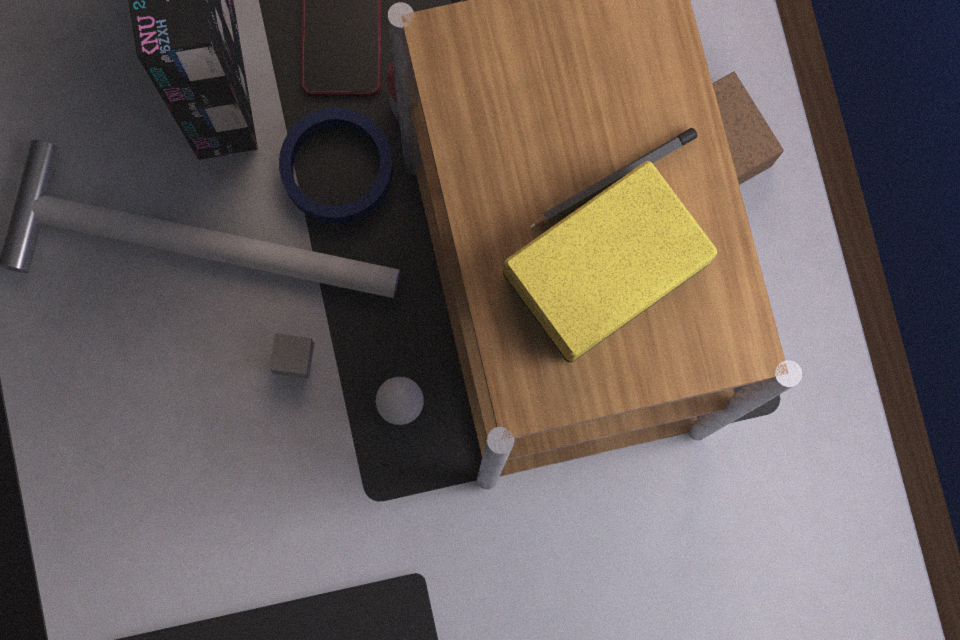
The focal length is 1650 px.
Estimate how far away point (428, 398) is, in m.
1.395
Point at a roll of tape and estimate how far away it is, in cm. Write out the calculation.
Location: (319, 124)
Edges: (336, 108), (336, 223)
Size in the image = 223 - 108 = 115 px
Physical size: about 10.0 cm
Depth = focal length * physical size / size in the image = 1650 * 10.0 / 115 = 143.5 cm
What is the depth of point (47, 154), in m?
1.398
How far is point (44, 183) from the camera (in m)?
1.397
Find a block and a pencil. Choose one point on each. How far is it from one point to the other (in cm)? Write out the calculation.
Block: at (292, 356), depth: about 136.9 cm
Pencil: at (615, 177), depth: about 103.0 cm
Gap in the image plane: about 26.8 cm
Depth gap = 136.9 - 103.0 = 33.9 cm
Distance = sqrt(gap in the image plane^2 + depth gap^2) = sqrt(26.8^2 + 33.9^2) = 43.2 cm
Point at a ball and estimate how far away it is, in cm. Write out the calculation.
Location: (399, 400)
Edges: (376, 401), (423, 401)
Size in the image = 423 - 376 = 47 px
Physical size: about 3.9 cm
Depth = focal length * physical size / size in the image = 1650 * 3.9 / 47 = 136.9 cm
